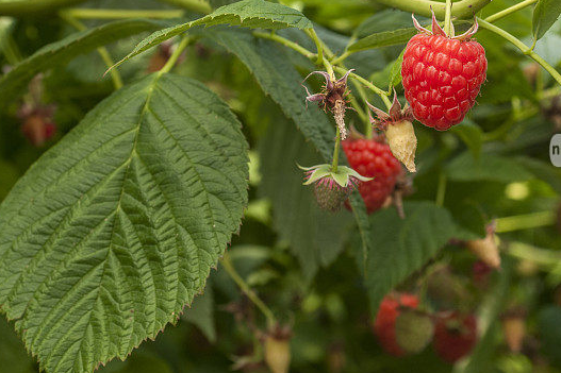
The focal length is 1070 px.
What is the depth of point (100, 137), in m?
0.274
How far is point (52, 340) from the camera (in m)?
0.246
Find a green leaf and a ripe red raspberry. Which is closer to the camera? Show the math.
Green leaf: at (289, 99), depth ≈ 27.6 cm
Ripe red raspberry: at (442, 75), depth ≈ 23.1 cm
Compare the depths: 23.1 < 27.6
Closer: ripe red raspberry
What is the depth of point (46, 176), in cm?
26.9
